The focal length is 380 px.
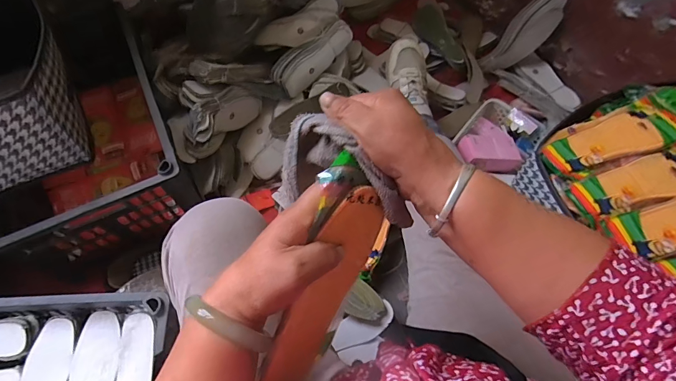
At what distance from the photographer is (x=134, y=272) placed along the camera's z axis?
2.569 feet

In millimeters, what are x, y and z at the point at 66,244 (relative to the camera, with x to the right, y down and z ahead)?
(-522, 103, 697)

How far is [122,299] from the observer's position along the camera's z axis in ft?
1.808

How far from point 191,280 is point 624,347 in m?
0.366

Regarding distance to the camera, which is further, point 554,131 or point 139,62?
point 139,62

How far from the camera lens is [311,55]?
937 millimetres

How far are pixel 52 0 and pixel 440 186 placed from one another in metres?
0.946

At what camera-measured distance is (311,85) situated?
38.54 inches

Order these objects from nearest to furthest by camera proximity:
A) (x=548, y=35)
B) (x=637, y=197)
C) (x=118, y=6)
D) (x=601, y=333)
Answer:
(x=601, y=333) → (x=637, y=197) → (x=118, y=6) → (x=548, y=35)

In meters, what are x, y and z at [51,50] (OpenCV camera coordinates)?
(-0.450, -0.220, 0.563)

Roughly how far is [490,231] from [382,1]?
1123mm

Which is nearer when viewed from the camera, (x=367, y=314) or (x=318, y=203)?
(x=318, y=203)

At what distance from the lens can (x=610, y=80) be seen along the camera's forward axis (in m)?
0.998

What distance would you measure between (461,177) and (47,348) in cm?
65.1

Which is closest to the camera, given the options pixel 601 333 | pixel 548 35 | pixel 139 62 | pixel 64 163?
pixel 601 333

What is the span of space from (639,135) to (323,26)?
2.301 feet

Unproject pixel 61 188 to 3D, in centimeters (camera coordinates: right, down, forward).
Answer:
(-62.5, -0.6, 81.5)

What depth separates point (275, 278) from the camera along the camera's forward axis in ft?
0.842

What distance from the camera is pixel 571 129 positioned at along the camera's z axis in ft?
2.110

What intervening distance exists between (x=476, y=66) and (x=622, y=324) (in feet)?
3.026

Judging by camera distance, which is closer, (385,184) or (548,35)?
(385,184)

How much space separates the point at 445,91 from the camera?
3.373ft

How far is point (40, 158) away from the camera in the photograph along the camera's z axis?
22.92 inches
